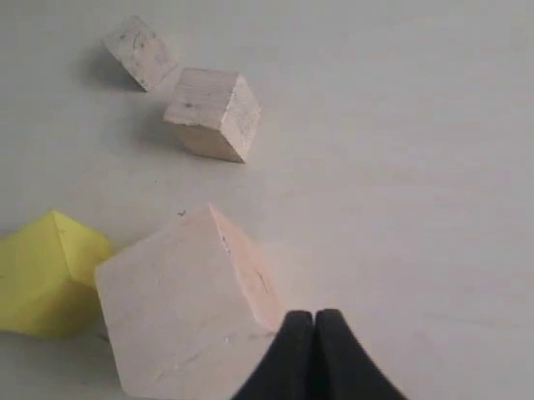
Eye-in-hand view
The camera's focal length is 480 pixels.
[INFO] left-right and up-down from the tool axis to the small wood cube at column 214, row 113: left 6.6 cm, up 2.2 cm
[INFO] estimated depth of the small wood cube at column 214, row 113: 34.1 cm
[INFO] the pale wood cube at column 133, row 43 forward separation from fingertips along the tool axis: 34.0 cm
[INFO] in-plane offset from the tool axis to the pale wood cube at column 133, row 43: left 14.8 cm, up 6.6 cm
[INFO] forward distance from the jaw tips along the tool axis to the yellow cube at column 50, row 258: 19.1 cm
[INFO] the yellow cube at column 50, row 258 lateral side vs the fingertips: left
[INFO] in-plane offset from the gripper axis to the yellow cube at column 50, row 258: left 17.1 cm, down 6.6 cm
